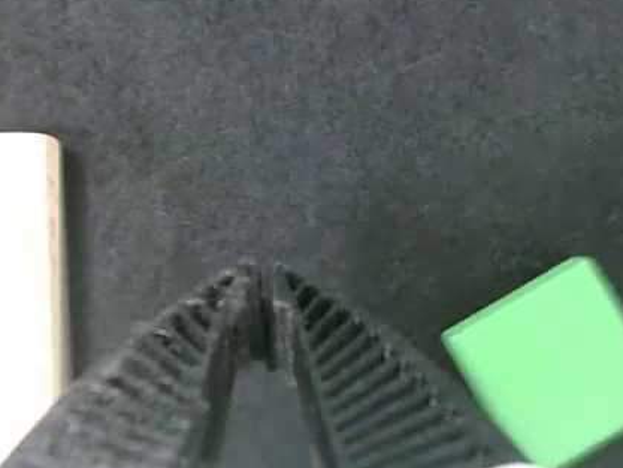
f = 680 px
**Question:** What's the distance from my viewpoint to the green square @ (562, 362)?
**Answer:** 14.6 cm

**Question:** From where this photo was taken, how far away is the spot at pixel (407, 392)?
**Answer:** 9.8 cm

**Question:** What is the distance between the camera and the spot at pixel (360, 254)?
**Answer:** 15.7 cm

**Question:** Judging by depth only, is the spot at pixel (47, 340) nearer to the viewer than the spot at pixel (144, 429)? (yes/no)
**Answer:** no

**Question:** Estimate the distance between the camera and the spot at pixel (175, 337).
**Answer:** 10.6 cm

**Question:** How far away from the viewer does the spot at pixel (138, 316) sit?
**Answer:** 15.7 cm

